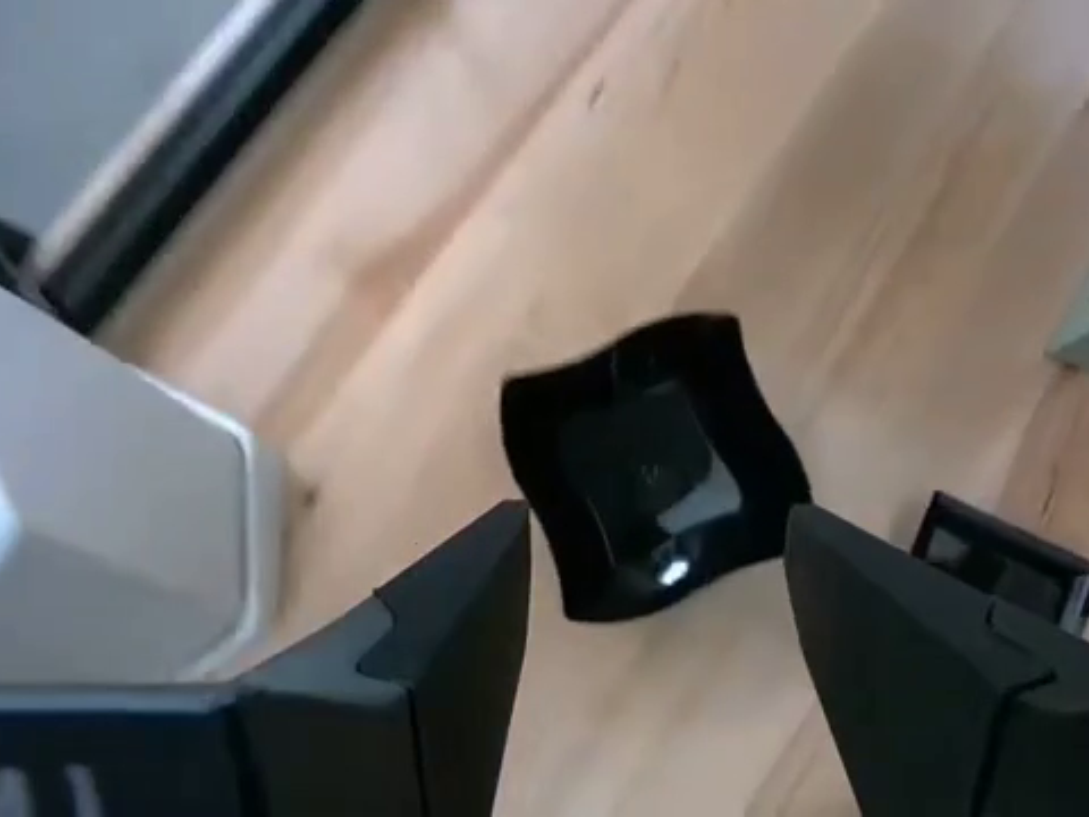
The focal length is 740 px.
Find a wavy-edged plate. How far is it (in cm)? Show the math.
Location: (654, 466)
Edge pixels: (605, 346), (701, 586)
Span in the image = √((701 - 605)² + (586 - 346)²) = 258 px
Physical span ≈ 9.4 cm
Distance = focal length × physical span / span in the image = 740 × 9.4 / 258 = 27.0 cm
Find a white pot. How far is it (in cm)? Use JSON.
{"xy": [64, 523], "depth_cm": 15.5}
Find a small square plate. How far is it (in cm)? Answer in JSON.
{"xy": [1008, 559], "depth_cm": 26.0}
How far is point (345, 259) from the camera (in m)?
0.301
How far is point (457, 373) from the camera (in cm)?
29.0
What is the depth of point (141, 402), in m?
0.206
